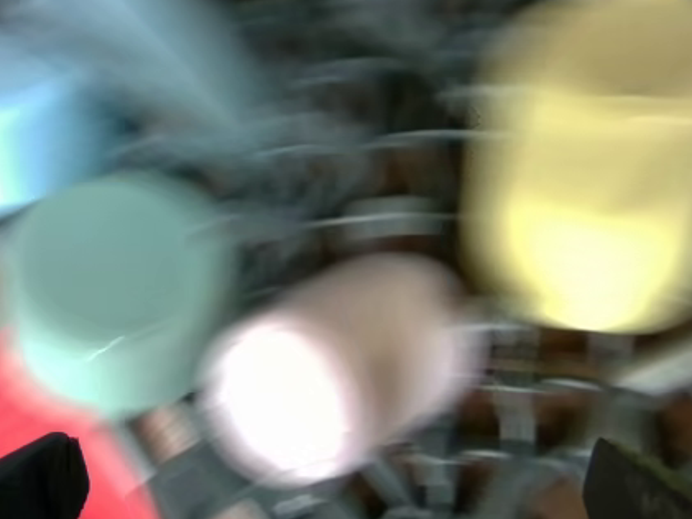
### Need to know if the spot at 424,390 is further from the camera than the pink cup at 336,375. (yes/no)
Yes

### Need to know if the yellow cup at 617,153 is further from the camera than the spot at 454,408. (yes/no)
No

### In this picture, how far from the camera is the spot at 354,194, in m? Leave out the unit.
0.274

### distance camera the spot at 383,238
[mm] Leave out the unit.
272

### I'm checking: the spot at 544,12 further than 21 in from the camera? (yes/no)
No

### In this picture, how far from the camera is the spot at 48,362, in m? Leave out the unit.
0.210

